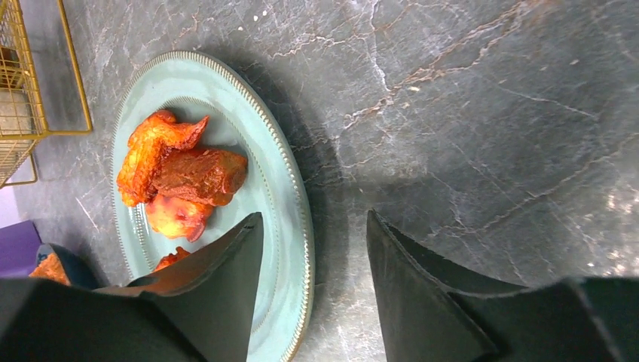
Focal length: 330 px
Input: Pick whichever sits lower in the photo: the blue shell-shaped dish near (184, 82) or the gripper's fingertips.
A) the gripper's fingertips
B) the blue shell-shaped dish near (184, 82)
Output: A)
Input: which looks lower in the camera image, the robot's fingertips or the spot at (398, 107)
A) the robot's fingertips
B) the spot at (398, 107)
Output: A)
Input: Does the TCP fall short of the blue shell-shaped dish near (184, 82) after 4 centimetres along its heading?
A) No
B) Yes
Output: B)
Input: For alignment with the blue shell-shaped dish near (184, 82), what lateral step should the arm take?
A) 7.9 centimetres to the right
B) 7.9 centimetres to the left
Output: B)
